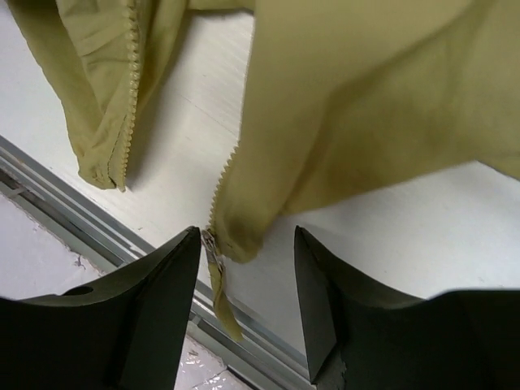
Q: Would the gripper still be short of the zipper teeth at (x=131, y=12) after advancing 3 centimetres in the direction it points?
A: yes
Q: Is the zipper teeth at (x=131, y=12) left or right of the gripper, and by how much in centimeters?
A: left: 4.6 centimetres
